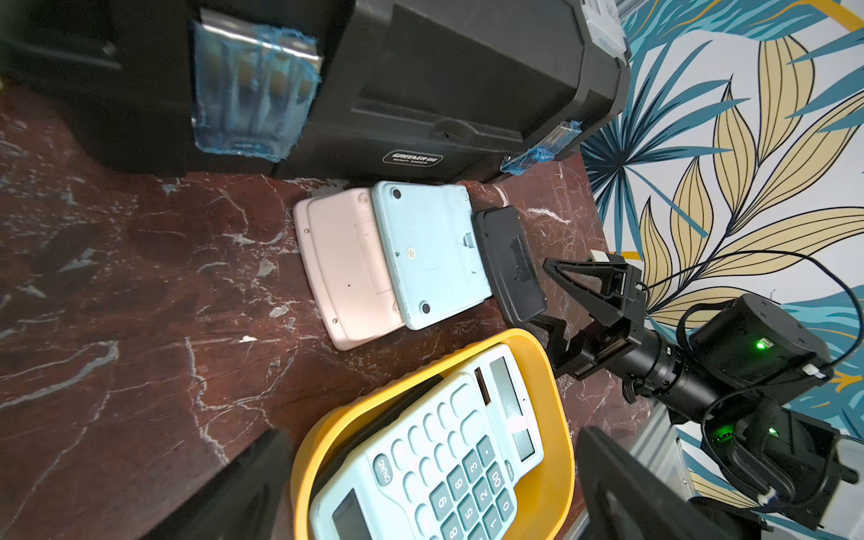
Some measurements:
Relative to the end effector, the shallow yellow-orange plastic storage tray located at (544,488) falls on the right.
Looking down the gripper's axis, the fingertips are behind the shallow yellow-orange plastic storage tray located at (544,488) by 4.3 in.
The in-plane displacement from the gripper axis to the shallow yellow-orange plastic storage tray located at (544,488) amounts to 4.3 in right and 8.7 in down.
